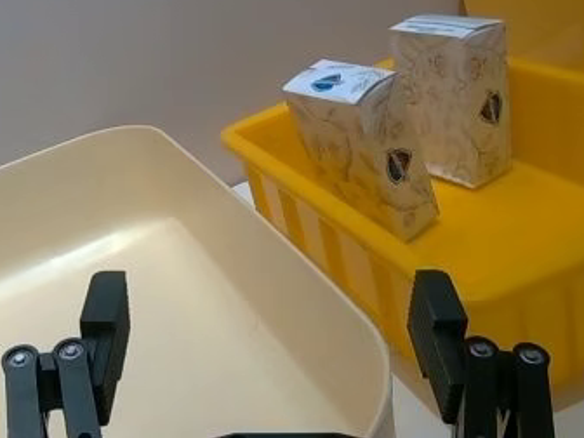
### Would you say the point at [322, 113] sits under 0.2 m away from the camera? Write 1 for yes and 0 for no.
0

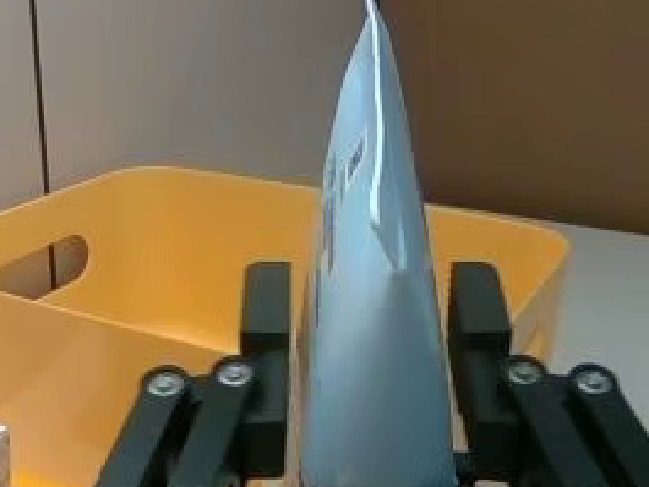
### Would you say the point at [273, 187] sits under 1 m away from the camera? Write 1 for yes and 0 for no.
1

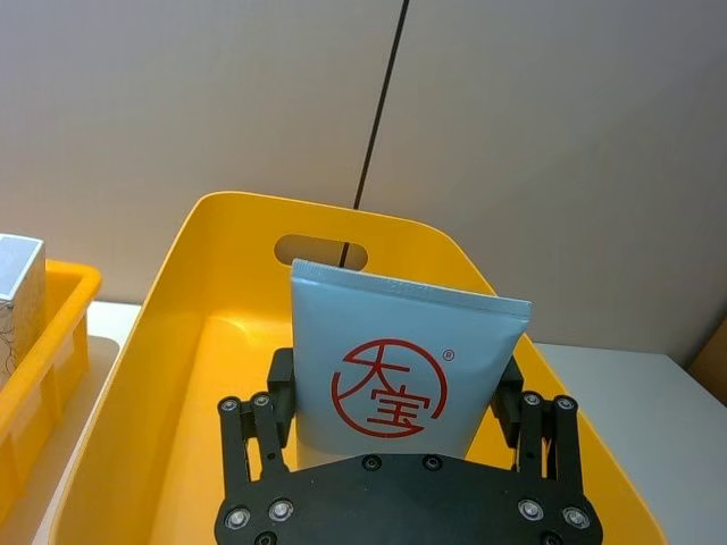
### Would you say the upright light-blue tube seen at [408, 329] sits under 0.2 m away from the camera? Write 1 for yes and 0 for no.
1

